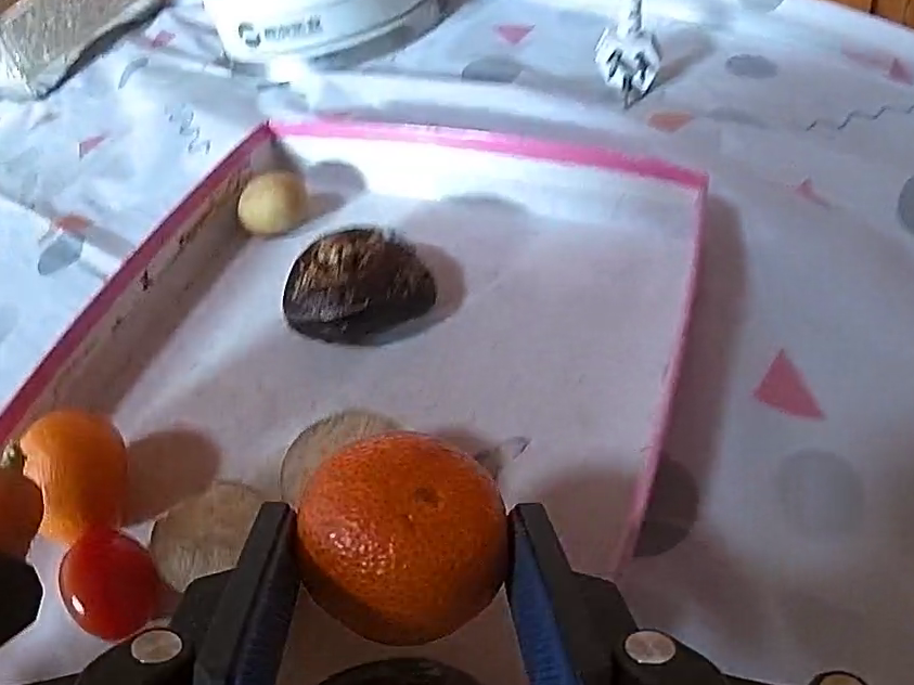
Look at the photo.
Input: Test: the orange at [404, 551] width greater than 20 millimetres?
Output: yep
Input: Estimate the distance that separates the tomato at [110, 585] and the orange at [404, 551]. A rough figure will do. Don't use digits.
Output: ninety-six millimetres
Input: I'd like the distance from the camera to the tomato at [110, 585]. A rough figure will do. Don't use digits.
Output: one hundred fifty-three millimetres
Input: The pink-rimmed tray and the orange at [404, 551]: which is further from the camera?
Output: the pink-rimmed tray
